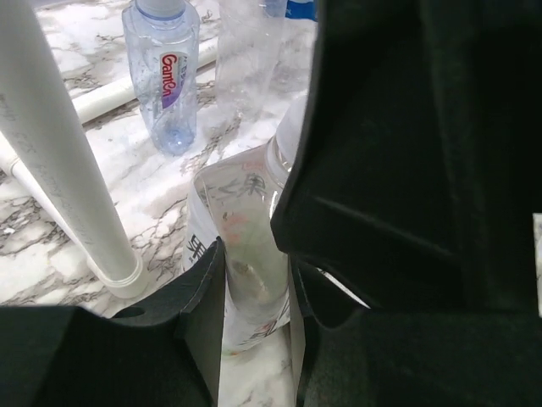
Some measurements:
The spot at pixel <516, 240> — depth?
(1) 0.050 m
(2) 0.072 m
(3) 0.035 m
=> 1
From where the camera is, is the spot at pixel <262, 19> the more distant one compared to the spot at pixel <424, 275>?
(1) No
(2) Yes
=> 2
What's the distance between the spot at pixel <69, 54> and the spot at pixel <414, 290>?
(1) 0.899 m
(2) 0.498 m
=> 2
